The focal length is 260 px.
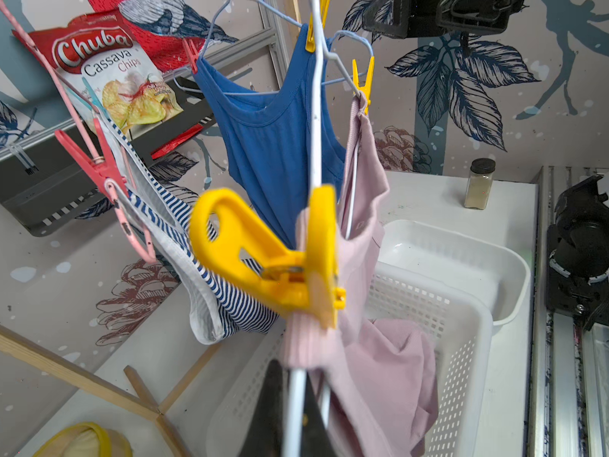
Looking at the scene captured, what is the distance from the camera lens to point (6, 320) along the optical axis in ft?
1.44

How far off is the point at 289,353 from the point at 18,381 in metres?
0.73

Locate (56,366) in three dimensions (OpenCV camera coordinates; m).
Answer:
(-0.302, 0.157, 0.287)

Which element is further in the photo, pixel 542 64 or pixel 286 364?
pixel 542 64

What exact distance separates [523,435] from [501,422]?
0.073ft

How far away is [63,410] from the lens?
489 millimetres

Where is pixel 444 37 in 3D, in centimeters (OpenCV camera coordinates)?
(32.9, -42.5, 63.4)

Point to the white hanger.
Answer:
[315, 138]

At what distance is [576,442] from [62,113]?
3.010 ft

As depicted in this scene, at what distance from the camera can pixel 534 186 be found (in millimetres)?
667

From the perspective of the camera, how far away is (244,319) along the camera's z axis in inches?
13.37

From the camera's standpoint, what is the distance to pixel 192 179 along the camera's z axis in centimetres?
73.0

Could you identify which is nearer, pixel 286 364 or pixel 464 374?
pixel 286 364

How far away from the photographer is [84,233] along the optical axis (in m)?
0.52

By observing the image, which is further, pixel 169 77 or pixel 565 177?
pixel 565 177

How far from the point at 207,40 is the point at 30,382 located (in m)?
0.80

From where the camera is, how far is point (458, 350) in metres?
0.39

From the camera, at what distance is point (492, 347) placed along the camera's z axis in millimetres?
435
